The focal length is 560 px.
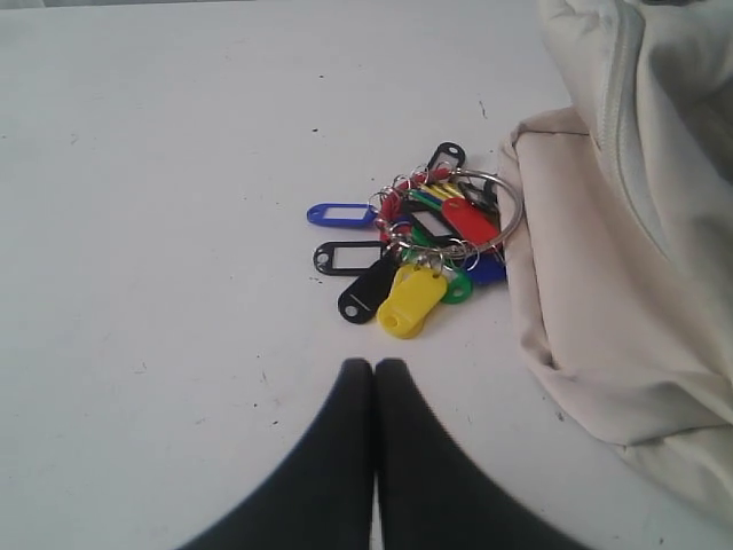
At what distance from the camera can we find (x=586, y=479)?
0.231 metres

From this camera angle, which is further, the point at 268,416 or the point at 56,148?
the point at 56,148

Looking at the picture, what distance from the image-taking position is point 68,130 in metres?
0.458

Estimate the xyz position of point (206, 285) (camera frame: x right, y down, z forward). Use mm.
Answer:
(-90, 21, 320)

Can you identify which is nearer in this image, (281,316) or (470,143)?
(281,316)

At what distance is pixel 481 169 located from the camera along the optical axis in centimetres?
39.6

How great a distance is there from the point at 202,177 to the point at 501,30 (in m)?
0.350

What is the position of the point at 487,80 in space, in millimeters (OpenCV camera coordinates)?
(107, -148, 495)

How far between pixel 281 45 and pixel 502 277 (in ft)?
1.228

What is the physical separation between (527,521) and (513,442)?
193 millimetres

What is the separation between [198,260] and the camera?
336mm

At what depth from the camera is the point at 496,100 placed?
0.469 meters

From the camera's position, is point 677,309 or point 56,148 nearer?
point 677,309

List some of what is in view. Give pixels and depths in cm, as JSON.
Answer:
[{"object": "key tags", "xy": [419, 241], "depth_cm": 32.0}]

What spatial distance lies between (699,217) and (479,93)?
12.76 inches

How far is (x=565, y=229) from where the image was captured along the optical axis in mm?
291

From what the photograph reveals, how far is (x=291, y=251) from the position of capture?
0.340 metres

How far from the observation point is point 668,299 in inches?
9.62
